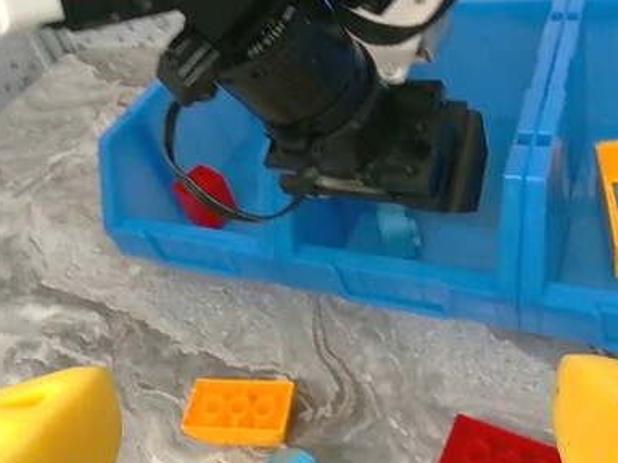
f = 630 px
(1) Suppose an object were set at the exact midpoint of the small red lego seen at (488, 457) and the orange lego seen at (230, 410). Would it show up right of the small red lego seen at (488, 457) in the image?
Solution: no
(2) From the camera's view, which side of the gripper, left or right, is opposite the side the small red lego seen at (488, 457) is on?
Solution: left
